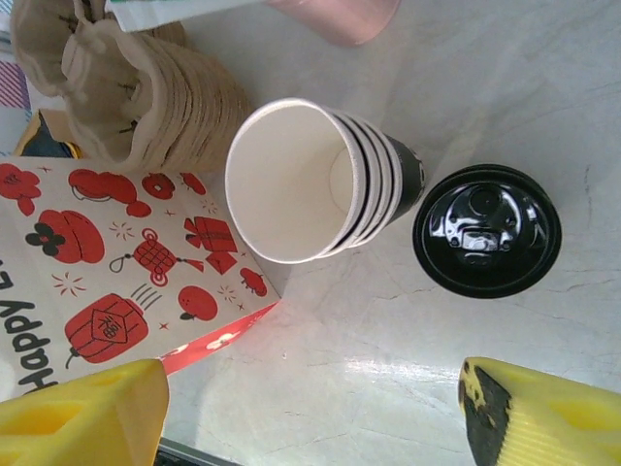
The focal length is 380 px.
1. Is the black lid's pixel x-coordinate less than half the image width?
no
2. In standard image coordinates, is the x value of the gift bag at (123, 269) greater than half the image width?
no
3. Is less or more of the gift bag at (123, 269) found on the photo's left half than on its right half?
more
